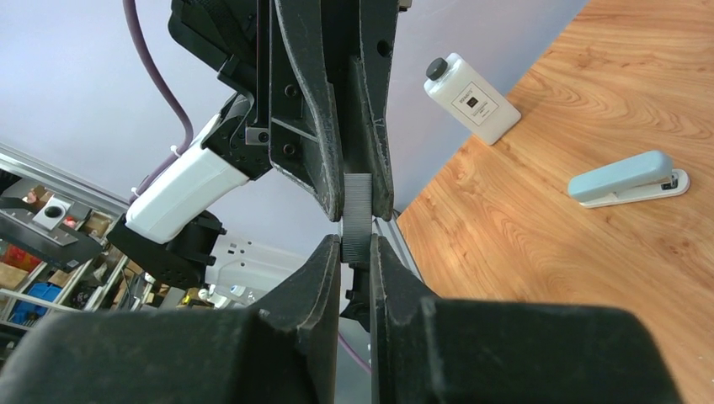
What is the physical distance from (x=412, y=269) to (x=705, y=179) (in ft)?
1.380

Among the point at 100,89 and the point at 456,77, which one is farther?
the point at 100,89

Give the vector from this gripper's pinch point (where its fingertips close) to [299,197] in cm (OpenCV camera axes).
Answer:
(-11.3, -2.4, 64.5)

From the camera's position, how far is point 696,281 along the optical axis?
12.97 inches

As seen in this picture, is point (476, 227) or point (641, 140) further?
point (476, 227)

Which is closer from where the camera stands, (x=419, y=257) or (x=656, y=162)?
(x=656, y=162)

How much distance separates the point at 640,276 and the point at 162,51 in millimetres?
743

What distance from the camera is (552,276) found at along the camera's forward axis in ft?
1.451

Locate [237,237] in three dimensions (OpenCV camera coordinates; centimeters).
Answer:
(-15.6, 5.1, 48.7)

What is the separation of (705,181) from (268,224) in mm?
718

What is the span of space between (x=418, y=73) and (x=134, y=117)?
539mm

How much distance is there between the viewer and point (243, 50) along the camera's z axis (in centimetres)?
25.3

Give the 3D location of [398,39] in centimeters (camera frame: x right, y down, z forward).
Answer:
(8.4, -29.6, 66.5)

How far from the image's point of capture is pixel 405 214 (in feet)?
2.549

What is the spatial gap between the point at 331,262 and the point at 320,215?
71.9cm

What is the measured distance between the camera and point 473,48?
0.691 meters

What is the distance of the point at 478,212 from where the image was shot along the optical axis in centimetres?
59.9

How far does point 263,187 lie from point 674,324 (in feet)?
2.208

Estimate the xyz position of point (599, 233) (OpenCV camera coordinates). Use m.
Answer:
(0.289, 0.039, 0.420)

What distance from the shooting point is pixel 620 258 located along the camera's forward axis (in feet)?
1.279

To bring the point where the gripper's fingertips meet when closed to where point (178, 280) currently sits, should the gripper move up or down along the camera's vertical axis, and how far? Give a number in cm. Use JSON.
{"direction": "down", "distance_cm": 8.2}

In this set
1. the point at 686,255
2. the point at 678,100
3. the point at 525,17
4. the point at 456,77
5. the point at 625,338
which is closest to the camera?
the point at 625,338

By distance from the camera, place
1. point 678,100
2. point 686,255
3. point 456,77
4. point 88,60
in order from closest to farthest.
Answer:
point 686,255, point 678,100, point 456,77, point 88,60

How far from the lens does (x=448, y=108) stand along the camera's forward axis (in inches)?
23.58

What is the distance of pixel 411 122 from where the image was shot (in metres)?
0.749

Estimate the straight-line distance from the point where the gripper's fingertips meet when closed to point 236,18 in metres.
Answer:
0.178

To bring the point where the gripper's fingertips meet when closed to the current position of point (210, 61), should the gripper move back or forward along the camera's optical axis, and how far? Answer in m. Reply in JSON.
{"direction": "forward", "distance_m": 0.120}
